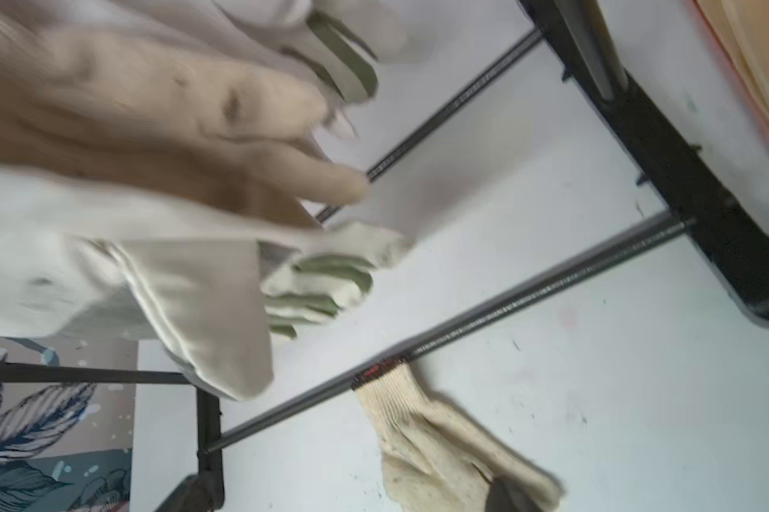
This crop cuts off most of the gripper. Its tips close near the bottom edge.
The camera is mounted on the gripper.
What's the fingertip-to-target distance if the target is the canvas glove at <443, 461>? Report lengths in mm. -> Approximately 254 mm.
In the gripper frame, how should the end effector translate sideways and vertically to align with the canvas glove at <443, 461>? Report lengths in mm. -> 77 mm right, 184 mm down.
